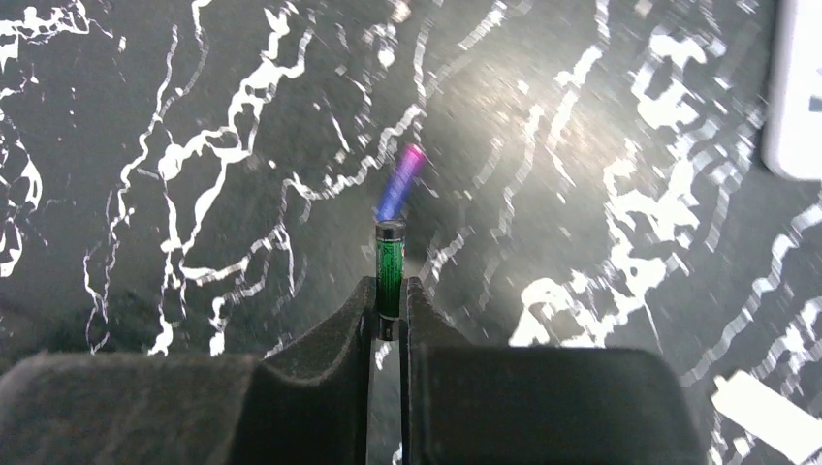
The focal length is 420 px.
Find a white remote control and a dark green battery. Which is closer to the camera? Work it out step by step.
White remote control: at (792, 142), depth: about 18.7 cm
Dark green battery: at (389, 228), depth: about 14.4 cm
Comparison: 14.4 < 18.7
Closer: dark green battery
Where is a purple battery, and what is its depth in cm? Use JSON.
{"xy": [412, 159], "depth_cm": 21.1}
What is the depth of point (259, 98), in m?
0.22
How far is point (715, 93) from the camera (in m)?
0.20
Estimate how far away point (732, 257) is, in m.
0.22
